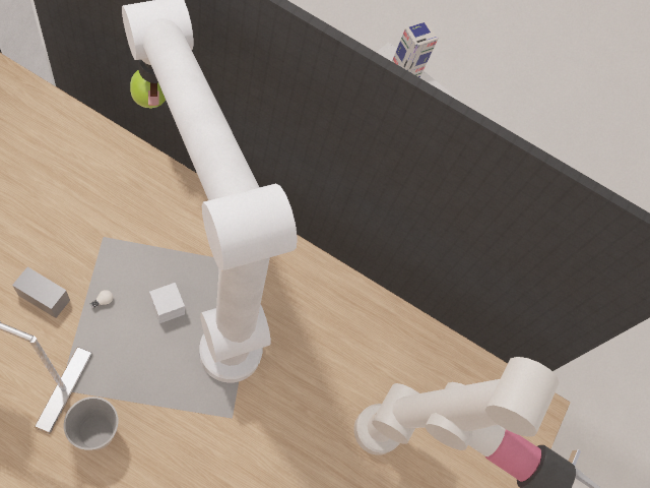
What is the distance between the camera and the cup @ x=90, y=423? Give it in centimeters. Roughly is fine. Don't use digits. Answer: One hundred thirty-four centimetres.
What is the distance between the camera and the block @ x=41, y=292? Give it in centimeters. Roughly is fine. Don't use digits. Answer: One hundred thirty-seven centimetres.
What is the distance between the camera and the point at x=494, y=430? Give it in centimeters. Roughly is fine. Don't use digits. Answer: One hundred eleven centimetres.
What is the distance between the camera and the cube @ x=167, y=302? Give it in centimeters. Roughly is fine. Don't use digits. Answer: One hundred forty-one centimetres.
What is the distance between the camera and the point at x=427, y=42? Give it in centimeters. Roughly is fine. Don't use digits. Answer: Two hundred fifteen centimetres.
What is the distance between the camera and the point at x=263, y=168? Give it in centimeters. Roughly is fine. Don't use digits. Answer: One hundred seventy-four centimetres.
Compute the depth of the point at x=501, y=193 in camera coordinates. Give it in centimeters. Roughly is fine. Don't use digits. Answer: One hundred thirty-six centimetres.
